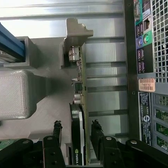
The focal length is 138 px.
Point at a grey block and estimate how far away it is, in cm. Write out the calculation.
Location: (7, 95)
Endpoints: (13, 70), (17, 119)
Size in the image = sqrt((17 - 13)^2 + (119 - 70)^2) = 49 px
Physical size ≈ 2.8 cm
Depth = focal length * physical size / size in the image = 138 * 2.8 / 49 = 7.9 cm
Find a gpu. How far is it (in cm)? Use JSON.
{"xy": [79, 87], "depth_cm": 14.2}
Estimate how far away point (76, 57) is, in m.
0.137
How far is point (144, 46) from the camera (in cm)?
18.5
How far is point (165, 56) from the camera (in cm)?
14.8
